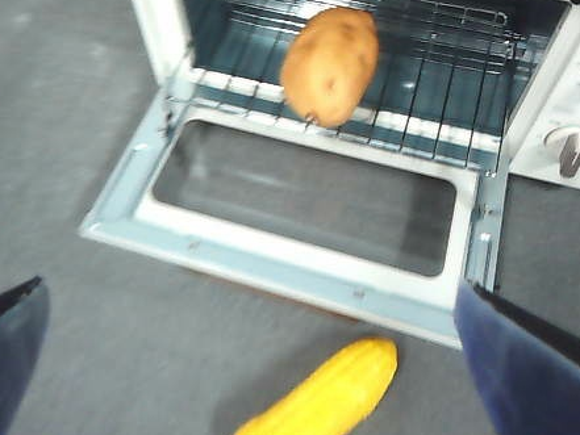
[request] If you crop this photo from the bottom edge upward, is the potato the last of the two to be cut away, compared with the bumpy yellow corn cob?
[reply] yes
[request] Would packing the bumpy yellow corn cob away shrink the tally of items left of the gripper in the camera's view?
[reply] no
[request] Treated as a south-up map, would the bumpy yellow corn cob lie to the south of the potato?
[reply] no
